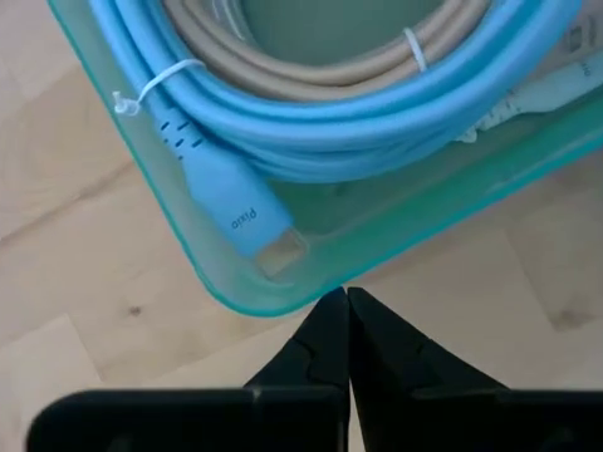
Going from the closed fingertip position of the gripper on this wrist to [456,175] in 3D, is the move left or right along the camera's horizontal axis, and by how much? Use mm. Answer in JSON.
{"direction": "right", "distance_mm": 47}

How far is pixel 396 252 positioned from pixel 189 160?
3.41 inches

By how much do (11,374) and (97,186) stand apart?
0.380ft

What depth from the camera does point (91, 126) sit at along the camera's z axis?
0.607 feet

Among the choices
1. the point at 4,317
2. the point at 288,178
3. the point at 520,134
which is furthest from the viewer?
the point at 4,317

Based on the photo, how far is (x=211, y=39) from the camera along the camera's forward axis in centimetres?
11.8

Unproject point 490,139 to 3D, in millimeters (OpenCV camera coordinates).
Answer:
(69, -31, 147)

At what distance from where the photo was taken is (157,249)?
0.18m

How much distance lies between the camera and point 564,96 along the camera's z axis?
0.448 feet

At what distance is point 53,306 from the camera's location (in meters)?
0.20

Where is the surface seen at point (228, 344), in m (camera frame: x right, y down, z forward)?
(-0.033, 0.054, 0.184)

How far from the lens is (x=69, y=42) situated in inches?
7.11

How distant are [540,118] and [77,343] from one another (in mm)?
227

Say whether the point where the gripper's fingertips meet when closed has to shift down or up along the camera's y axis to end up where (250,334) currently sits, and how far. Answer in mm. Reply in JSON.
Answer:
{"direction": "down", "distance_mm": 28}

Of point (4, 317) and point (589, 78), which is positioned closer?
point (589, 78)

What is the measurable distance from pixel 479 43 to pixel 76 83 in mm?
170

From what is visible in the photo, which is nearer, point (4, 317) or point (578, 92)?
point (578, 92)

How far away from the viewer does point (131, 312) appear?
193 millimetres

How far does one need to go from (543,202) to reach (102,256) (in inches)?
7.49

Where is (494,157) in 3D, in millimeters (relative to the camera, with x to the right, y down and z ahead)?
(71, -25, 148)

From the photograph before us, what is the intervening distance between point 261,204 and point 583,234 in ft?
0.39

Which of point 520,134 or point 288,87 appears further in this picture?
point 520,134

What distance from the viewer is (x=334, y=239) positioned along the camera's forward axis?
0.17 meters

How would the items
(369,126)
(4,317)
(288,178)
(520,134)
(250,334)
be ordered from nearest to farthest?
(369,126)
(288,178)
(520,134)
(250,334)
(4,317)

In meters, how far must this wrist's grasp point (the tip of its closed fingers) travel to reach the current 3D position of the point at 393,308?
0.06

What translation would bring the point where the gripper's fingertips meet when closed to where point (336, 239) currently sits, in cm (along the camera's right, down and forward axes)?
(0.3, -1.5, 5.7)

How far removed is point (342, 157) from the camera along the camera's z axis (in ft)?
0.37
